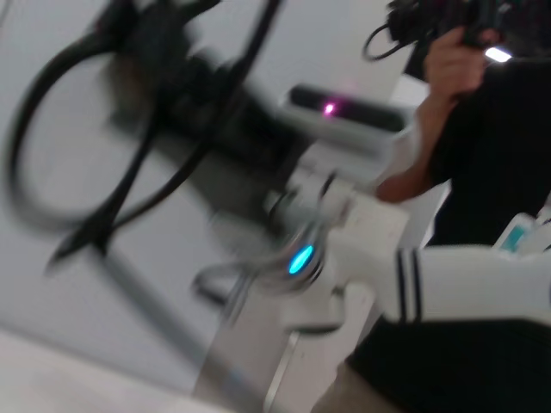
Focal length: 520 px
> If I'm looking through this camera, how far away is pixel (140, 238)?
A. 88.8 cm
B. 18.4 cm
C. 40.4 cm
A.
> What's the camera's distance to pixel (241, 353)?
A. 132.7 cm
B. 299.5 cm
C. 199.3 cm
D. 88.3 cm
A.
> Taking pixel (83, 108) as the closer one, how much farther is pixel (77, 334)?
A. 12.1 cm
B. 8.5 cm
A.
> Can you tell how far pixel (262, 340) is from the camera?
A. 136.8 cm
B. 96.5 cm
A.
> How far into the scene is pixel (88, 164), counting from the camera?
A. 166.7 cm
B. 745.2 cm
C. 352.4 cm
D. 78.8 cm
D.
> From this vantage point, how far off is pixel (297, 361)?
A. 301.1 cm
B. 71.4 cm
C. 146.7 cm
C.
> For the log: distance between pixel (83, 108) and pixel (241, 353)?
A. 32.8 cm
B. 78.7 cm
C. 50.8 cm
B.
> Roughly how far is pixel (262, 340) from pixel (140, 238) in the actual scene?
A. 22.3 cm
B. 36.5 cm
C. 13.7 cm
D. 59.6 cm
D.
